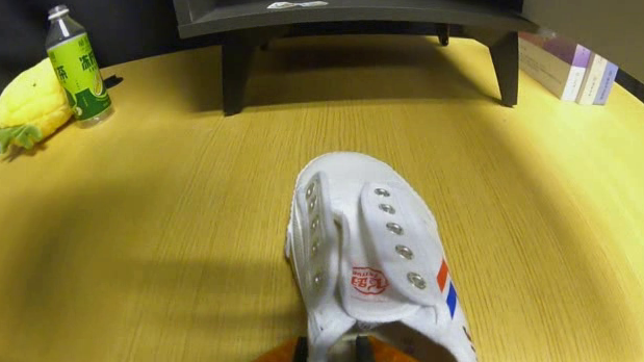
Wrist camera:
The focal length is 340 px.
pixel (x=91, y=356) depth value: 152 millimetres
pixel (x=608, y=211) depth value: 211 millimetres
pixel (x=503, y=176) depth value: 250 millimetres
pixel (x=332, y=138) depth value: 299 millimetres
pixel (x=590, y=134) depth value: 295 millimetres
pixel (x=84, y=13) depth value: 485 millimetres
